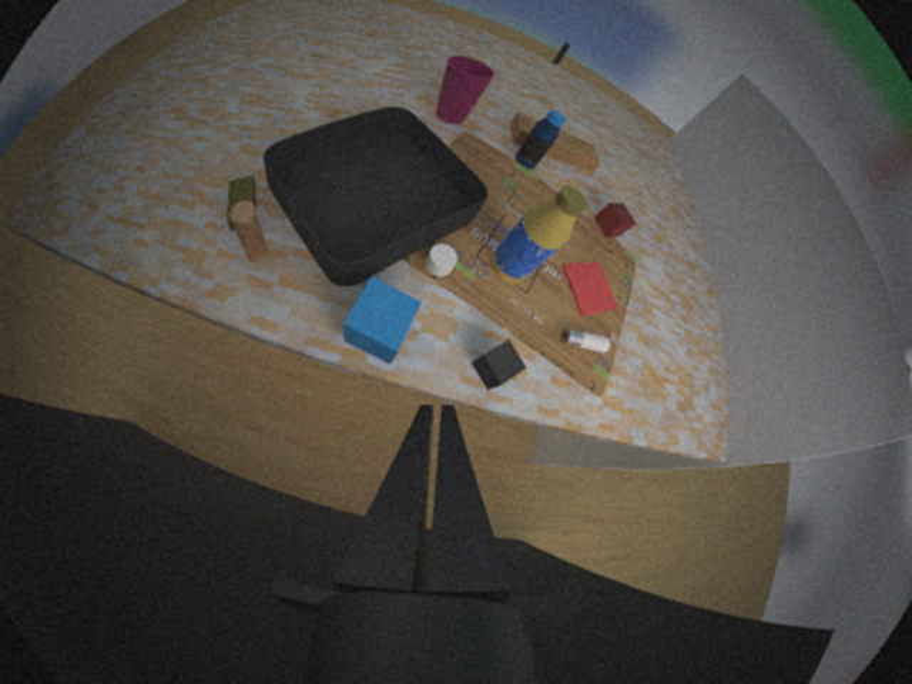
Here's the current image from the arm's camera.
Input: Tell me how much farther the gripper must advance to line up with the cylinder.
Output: about 5.8 in
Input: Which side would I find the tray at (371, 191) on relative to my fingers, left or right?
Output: left
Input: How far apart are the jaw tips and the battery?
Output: about 11.6 in
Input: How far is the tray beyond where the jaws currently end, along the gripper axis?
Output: about 11.5 in
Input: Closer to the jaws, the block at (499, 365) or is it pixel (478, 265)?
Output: the block at (499, 365)
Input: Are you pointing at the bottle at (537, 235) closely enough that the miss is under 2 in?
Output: no
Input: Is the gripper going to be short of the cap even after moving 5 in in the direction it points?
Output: yes
